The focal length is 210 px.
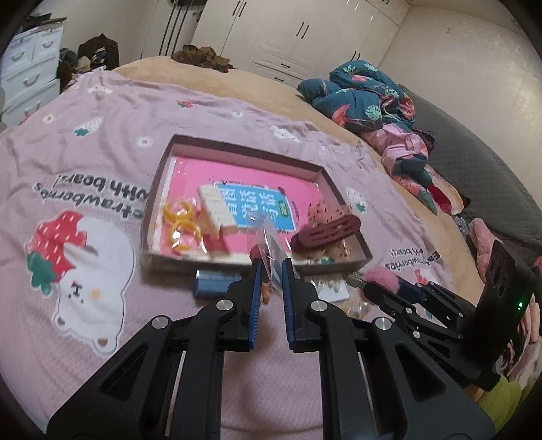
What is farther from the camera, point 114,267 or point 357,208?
point 357,208

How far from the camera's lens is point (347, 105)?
1029 mm

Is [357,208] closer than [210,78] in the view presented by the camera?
Yes

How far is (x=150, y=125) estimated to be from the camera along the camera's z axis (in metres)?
0.340

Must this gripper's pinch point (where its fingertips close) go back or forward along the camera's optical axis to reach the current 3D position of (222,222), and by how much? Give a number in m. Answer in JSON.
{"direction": "forward", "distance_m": 0.090}

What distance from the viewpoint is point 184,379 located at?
0.041m

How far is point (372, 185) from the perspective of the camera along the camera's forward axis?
54.7cm

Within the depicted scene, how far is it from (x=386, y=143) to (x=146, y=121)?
3.485 feet

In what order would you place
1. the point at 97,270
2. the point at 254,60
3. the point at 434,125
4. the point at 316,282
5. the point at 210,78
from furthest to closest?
the point at 254,60 → the point at 434,125 → the point at 210,78 → the point at 316,282 → the point at 97,270

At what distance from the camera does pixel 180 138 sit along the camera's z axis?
0.309 m

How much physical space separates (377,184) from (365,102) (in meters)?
0.707

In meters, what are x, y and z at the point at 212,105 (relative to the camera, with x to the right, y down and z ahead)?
(-0.162, -0.310, 0.513)

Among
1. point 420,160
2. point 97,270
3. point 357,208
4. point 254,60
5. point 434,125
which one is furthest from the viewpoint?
point 254,60

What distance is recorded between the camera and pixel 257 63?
204.1cm

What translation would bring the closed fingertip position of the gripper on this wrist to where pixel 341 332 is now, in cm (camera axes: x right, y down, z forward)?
(2.5, 0.6, -6.9)

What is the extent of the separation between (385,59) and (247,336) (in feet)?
11.061

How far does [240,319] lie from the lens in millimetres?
73

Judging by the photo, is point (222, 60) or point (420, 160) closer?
point (420, 160)

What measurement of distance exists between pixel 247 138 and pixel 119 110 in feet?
1.031

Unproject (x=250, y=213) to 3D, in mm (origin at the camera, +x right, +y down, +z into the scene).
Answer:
(-29, -3, 299)

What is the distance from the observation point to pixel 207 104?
50.5 centimetres

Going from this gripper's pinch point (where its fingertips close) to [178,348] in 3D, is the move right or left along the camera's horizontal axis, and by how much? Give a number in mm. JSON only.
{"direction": "left", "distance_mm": 35}

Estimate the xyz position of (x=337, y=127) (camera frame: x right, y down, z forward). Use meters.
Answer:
(0.350, -0.462, 0.990)

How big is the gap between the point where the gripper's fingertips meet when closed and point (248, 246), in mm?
132

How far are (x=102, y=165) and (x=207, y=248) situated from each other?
21.3 centimetres

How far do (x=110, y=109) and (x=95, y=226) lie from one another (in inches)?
13.10

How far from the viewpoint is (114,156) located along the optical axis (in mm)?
251
